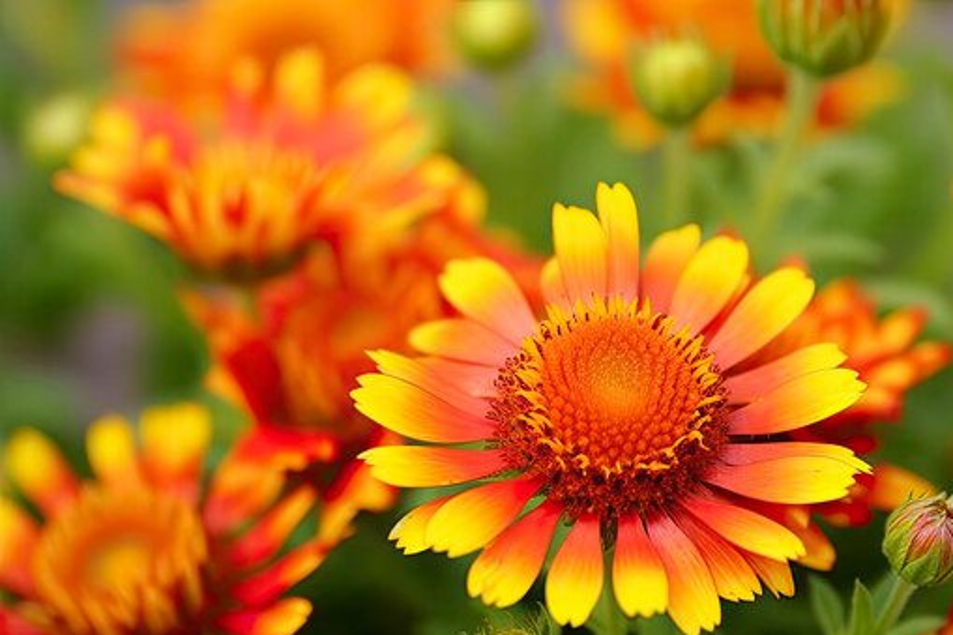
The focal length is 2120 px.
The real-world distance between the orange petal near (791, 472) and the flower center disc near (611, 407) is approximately 27 mm.
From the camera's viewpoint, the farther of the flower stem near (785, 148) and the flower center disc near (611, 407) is the flower stem.
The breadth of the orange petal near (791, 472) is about 8 mm.
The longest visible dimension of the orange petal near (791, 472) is 21 mm.
